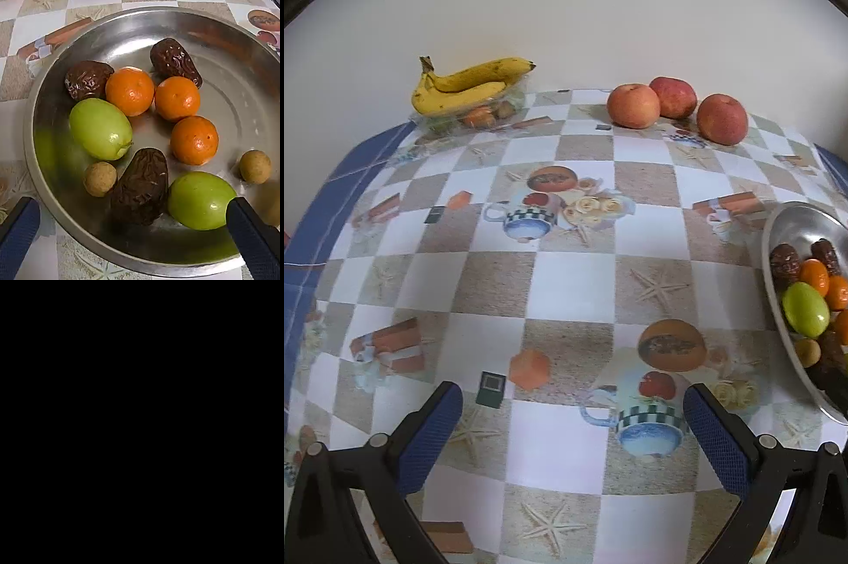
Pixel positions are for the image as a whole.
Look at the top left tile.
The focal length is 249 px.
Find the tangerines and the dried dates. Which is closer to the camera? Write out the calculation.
Tangerines: at (131, 91), depth: about 18.4 cm
Dried dates: at (141, 186), depth: about 15.0 cm
Comparison: 15.0 < 18.4
Answer: dried dates
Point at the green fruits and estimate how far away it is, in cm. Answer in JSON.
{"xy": [101, 129], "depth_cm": 16.7}
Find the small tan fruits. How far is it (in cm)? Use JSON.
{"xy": [254, 166], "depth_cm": 16.7}
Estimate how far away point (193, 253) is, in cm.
14.2
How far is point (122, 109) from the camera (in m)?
0.19
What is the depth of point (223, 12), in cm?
26.2
